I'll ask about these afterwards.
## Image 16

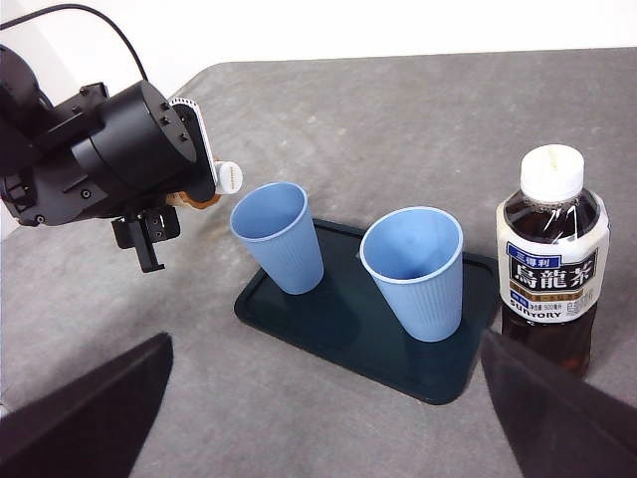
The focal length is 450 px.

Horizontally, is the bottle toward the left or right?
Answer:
right
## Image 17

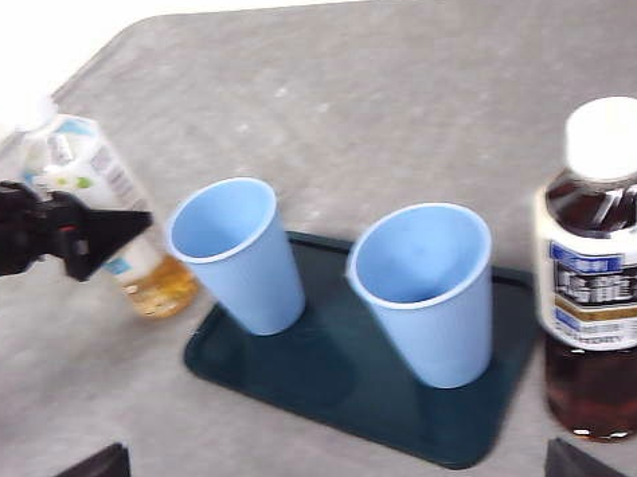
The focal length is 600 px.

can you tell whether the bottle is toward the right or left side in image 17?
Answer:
right
